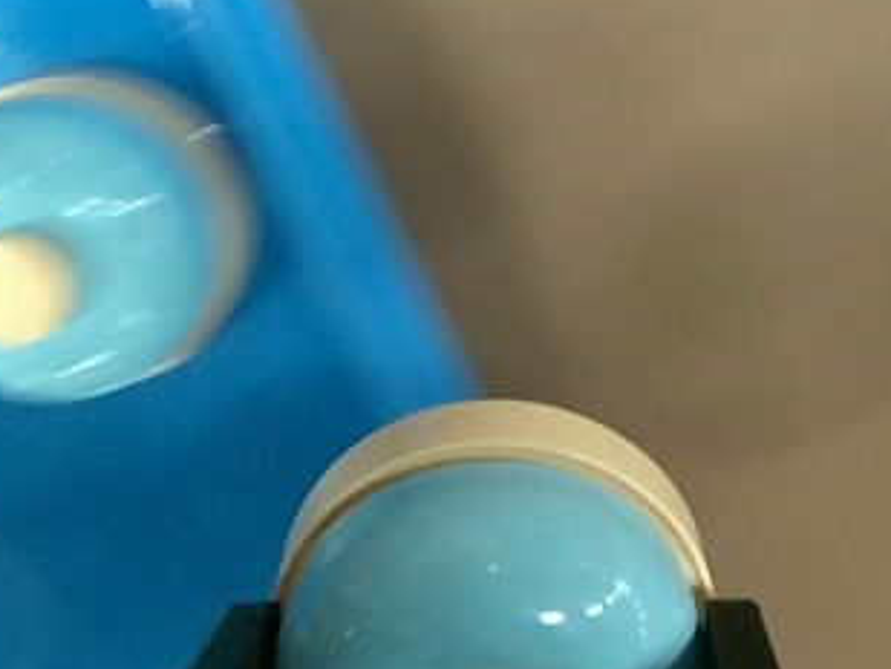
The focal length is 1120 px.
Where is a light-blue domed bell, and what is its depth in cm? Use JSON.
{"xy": [491, 658], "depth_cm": 12.7}
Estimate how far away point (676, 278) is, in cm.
24.2
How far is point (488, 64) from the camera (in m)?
0.23
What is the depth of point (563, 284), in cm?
24.1
